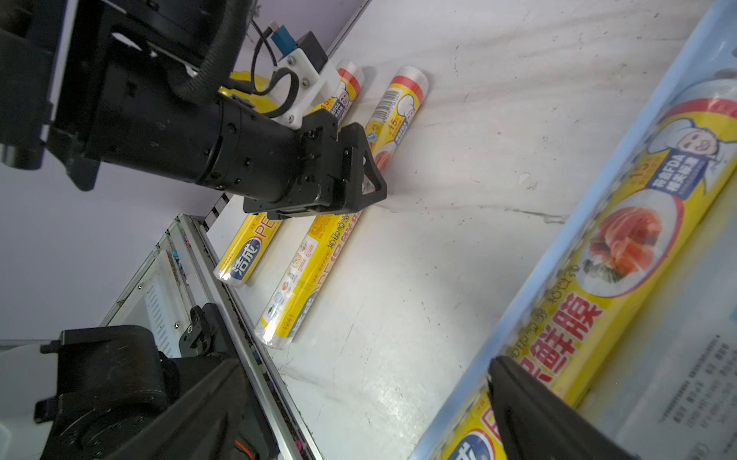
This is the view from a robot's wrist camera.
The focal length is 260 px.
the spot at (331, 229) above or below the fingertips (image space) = above
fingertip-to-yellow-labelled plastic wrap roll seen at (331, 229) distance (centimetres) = 18.0
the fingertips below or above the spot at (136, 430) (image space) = above
